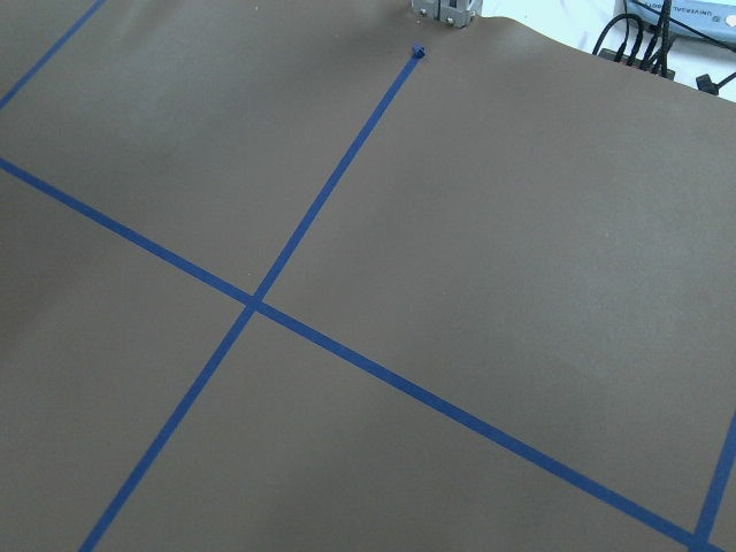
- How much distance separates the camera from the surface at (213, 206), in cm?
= 52.7
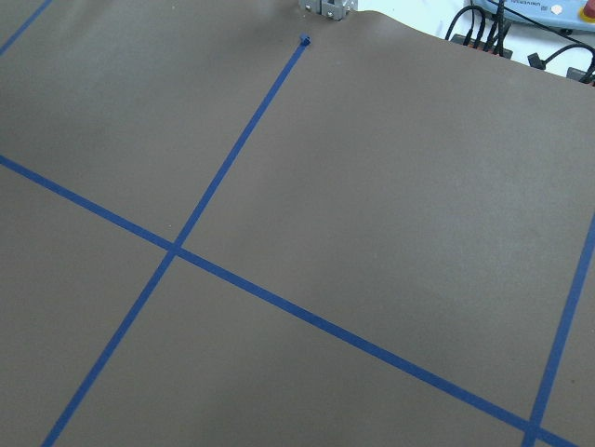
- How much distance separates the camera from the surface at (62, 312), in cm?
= 46.0
